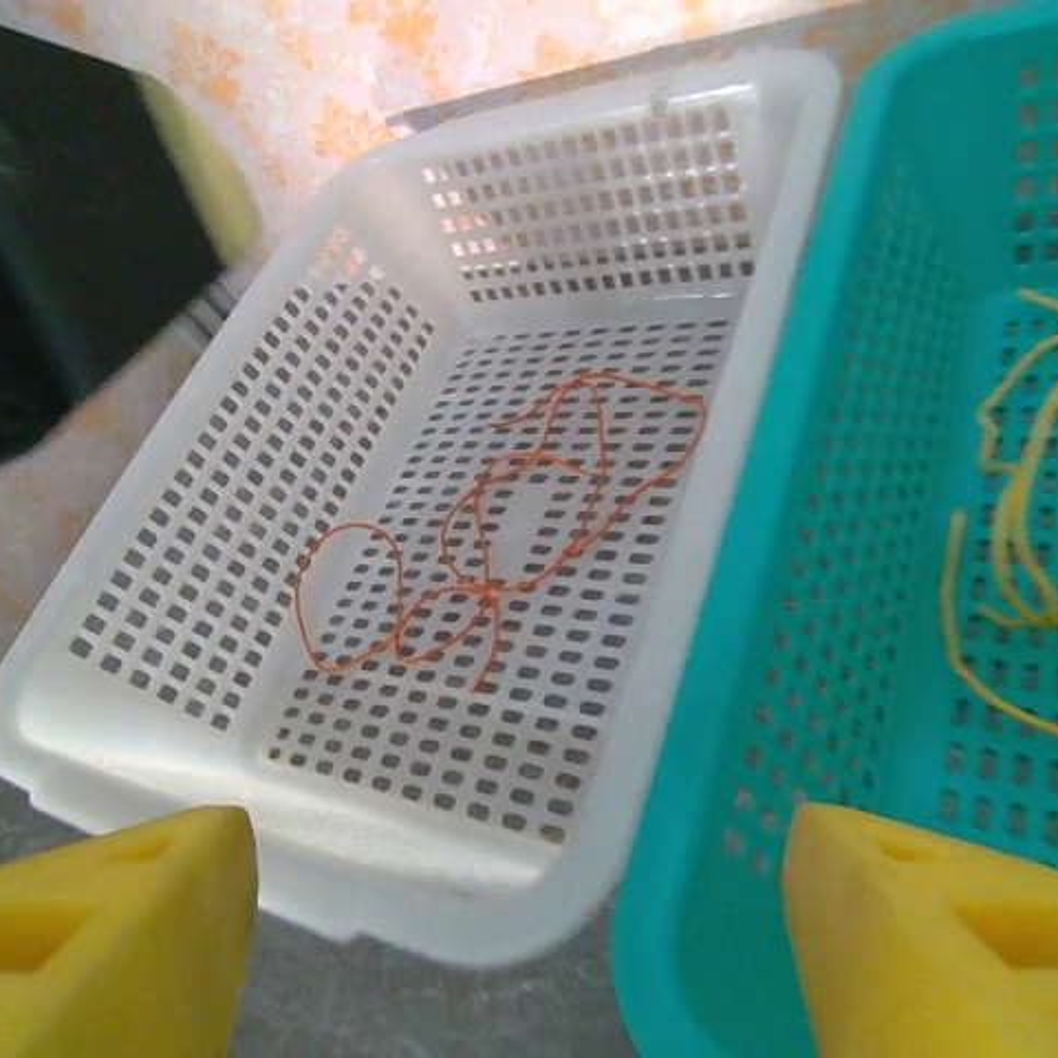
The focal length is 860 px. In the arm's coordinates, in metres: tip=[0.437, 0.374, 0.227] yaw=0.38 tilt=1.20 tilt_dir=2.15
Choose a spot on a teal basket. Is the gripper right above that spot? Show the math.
Teal basket: pixel (752, 662)
Going straight down, the gripper lands at: (768, 1027)
Gap right in the picture ~ 0.013 m
Gap up in the picture ~ 0.075 m
Picture right, in the arm's axes = (cos(yaw), sin(yaw)) = (cos(0.38), sin(0.38)) = (0.929, 0.371)
Picture up, in the arm's axes = (-sin(yaw), cos(yaw)) = (-0.371, 0.929)
Move = gap right * picture right + gap up * picture up = 0.013 * (0.929, 0.371) + 0.075 * (-0.371, 0.929) = (-0.016, 0.074) m
Target = tip + move = (0.437, 0.374) + (-0.016, 0.074) = (0.421, 0.448) m
Distance to move = sqrt((-0.016)**2 + 0.074**2) = 0.076 m
Lined up (within 0.02 m)? 0.076 >= 0.02, so no
